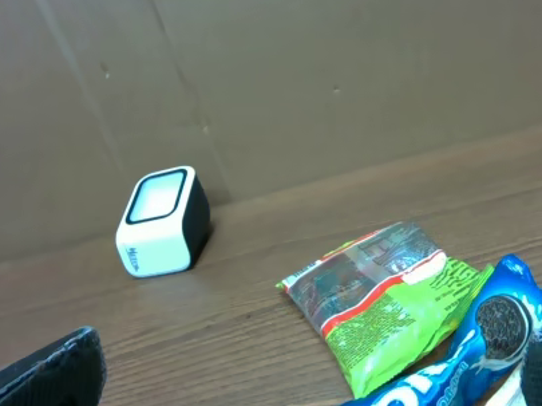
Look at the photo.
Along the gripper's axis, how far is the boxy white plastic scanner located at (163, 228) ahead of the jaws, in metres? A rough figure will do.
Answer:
The boxy white plastic scanner located at (163, 228): 0.36 m.
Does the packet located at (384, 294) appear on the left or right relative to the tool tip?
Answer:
Right.
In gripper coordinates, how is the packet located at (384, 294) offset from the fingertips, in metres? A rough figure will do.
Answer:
In the tool frame, the offset from the fingertips to the packet located at (384, 294) is 0.06 m to the right, 0.14 m down and 0.20 m forward.
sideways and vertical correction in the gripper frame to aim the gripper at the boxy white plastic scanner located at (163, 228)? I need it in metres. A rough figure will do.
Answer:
In gripper coordinates, pointing the fingers straight at the boxy white plastic scanner located at (163, 228) calls for a shift of 0.17 m to the left and 0.17 m down.
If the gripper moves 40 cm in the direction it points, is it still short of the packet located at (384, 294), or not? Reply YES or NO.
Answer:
NO.
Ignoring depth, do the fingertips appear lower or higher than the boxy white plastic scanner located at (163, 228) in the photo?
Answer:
The fingertips are lower in the photo.
